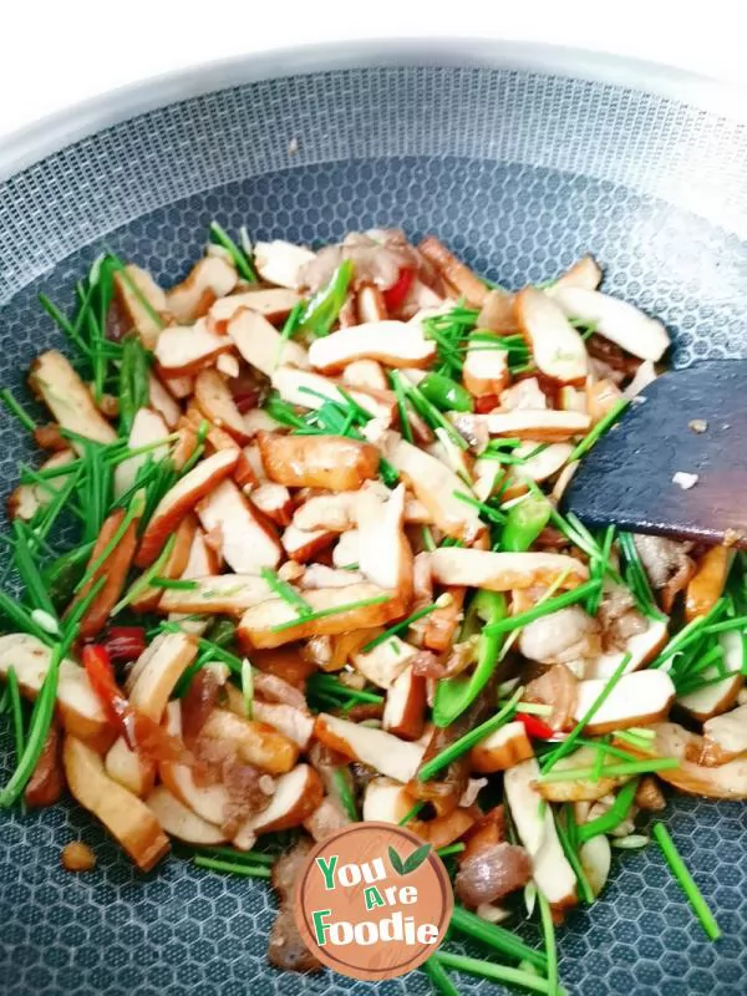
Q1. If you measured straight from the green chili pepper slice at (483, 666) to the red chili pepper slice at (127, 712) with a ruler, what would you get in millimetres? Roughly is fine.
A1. 110 millimetres

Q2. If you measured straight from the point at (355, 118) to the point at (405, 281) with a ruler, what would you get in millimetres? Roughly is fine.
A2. 66 millimetres

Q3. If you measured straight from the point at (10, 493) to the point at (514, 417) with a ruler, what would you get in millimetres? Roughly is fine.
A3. 174 millimetres

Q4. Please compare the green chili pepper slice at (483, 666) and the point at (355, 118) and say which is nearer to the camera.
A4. The green chili pepper slice at (483, 666)

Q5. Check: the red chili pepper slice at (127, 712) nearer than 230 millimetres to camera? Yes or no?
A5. No

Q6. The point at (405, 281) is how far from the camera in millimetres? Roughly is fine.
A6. 526 millimetres

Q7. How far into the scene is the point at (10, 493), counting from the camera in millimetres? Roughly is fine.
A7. 486 millimetres

